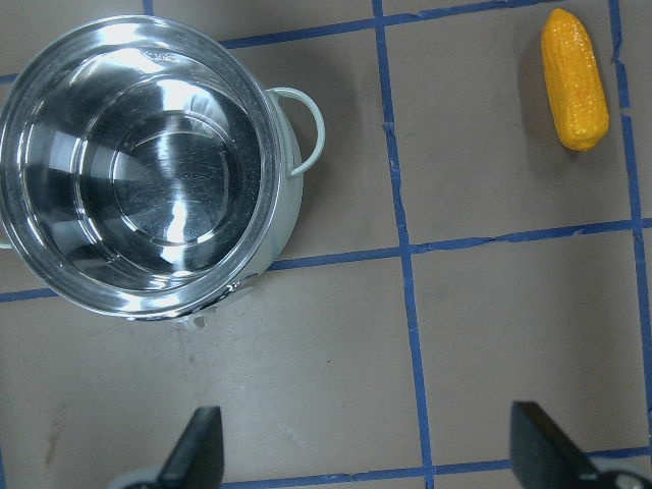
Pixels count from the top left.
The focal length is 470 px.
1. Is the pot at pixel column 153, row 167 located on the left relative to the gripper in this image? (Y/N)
Y
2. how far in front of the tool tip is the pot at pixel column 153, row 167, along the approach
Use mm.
325 millimeters
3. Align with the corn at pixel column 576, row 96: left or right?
right
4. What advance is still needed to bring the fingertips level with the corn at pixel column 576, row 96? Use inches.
11.6 inches
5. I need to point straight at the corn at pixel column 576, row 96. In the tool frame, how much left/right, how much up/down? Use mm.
right by 219 millimeters, up by 171 millimeters
